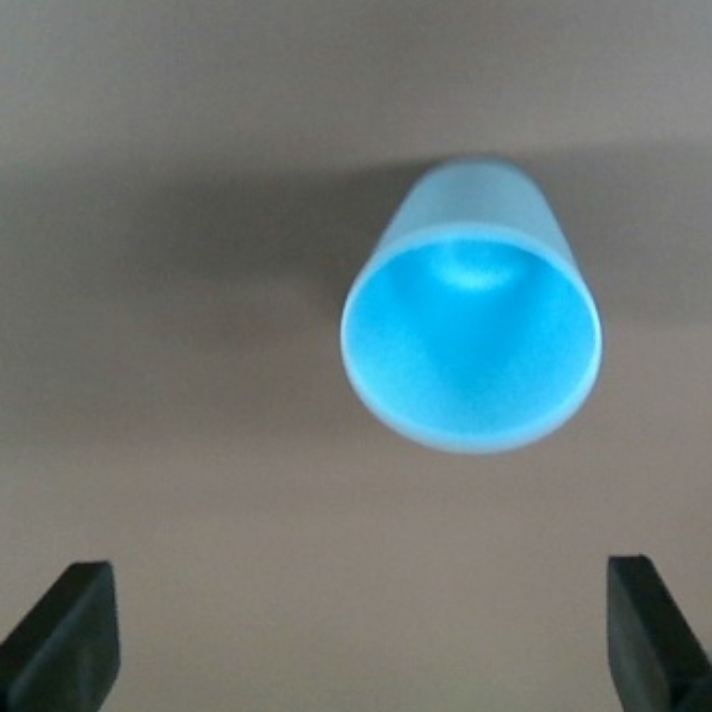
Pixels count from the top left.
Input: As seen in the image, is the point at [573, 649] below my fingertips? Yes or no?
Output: Yes
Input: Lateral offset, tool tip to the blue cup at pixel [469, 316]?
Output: Right: 3.1 centimeters
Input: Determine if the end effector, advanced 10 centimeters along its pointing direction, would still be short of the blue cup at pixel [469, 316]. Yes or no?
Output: Yes
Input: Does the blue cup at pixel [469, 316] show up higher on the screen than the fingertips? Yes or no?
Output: Yes
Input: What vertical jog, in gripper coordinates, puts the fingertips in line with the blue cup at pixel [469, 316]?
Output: Up: 2.2 centimeters
